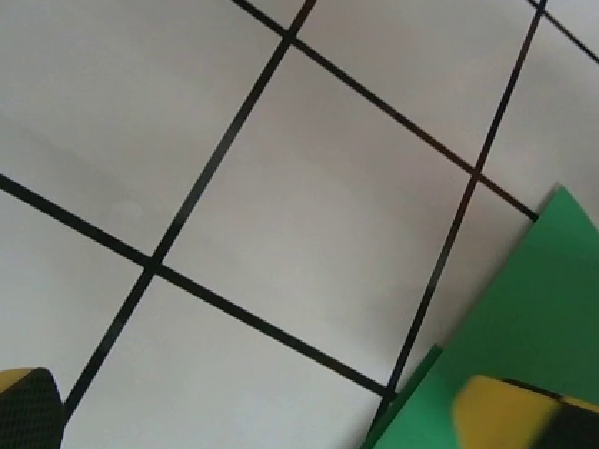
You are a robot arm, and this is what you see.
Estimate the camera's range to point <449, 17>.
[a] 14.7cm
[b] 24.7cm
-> b
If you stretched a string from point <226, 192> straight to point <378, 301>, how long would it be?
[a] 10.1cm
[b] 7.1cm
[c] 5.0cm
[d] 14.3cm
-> b
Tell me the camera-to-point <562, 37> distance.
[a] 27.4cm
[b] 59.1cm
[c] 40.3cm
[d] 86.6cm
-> a
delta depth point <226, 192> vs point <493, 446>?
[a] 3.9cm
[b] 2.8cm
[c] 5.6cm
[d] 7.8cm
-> a
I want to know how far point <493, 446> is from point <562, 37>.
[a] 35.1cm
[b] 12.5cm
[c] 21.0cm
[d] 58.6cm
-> c
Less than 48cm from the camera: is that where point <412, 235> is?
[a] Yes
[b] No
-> a
